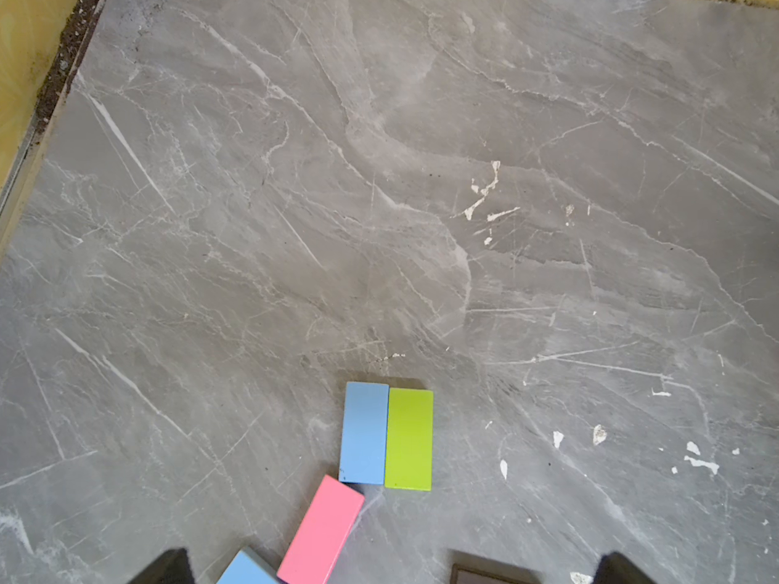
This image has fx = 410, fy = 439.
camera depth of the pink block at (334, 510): 0.254 metres
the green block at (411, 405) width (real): 0.030 metres
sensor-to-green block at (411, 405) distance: 0.275 metres
